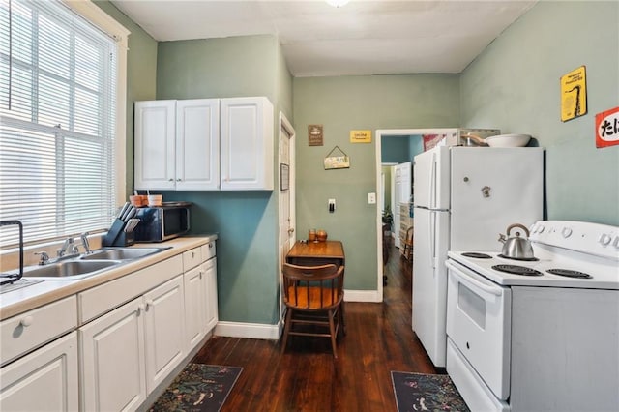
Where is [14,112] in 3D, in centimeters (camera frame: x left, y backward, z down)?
(155, -151, -49)

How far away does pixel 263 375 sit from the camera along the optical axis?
6.68 feet

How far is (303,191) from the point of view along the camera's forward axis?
3492 millimetres

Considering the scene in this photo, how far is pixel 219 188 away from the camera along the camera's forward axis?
7.70 ft

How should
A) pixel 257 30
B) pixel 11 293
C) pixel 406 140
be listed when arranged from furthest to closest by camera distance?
pixel 406 140, pixel 257 30, pixel 11 293

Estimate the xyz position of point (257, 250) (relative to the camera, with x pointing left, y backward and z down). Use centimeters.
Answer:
(46, -254, 39)

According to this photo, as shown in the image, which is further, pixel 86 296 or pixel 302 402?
pixel 302 402

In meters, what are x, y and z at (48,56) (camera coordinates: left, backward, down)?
(1.54, -1.69, -0.88)

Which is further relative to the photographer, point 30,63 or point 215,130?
point 215,130

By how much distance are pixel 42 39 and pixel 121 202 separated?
111cm

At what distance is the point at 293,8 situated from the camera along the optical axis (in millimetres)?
2186

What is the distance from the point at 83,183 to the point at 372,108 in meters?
2.89

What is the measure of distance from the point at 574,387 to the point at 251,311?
214 cm

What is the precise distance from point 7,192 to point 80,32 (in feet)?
3.84

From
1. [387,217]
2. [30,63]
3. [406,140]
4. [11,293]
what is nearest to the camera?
[11,293]

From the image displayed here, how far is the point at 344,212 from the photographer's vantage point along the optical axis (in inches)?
136

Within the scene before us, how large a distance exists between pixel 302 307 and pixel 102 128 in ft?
6.57

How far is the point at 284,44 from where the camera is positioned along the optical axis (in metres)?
2.76

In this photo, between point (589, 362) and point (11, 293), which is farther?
point (589, 362)

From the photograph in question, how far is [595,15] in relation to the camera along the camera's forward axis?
64.3 inches

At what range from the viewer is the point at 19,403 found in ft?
3.20

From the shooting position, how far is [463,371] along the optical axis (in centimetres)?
176

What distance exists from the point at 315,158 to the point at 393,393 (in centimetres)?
246
